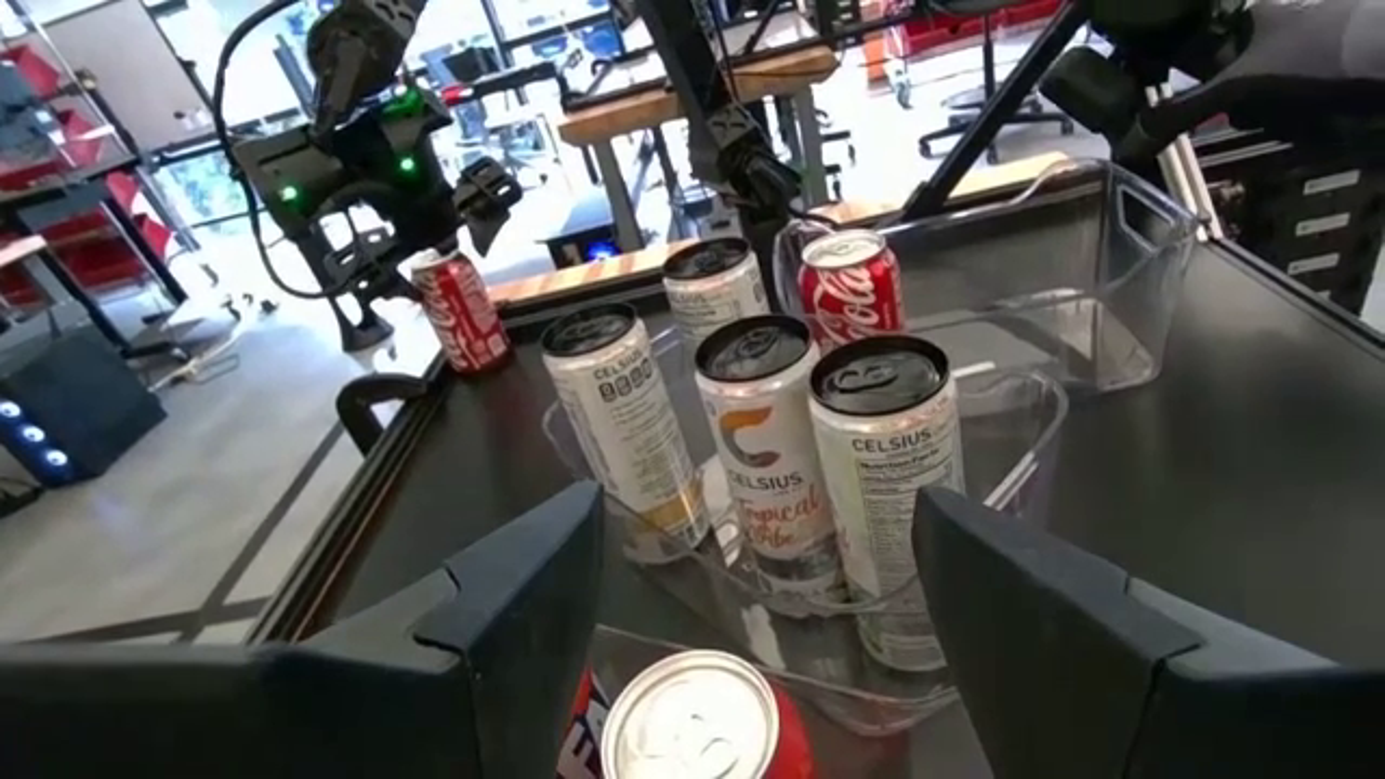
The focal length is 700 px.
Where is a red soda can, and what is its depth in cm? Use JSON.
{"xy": [704, 721], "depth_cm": 20.8}
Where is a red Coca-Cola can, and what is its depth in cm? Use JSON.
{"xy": [459, 306], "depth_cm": 71.9}
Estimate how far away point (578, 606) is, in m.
0.089
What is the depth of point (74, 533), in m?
2.719
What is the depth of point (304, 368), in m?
3.553
